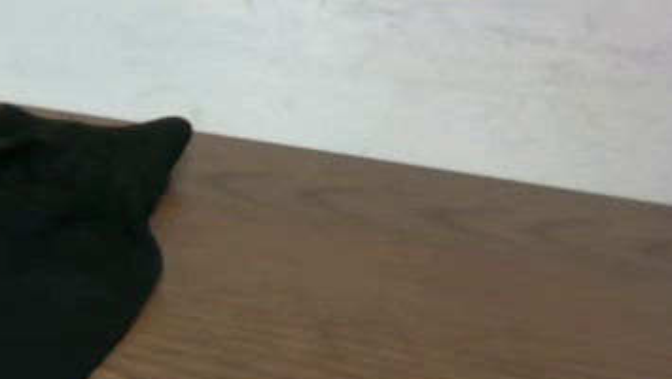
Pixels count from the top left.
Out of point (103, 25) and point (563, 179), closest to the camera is point (103, 25).
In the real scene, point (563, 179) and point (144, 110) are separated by 16.9 inches, point to point.
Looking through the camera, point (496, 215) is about 22.9 inches away.
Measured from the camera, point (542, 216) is 23.5 inches away.
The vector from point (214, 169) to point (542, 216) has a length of 11.9 inches.
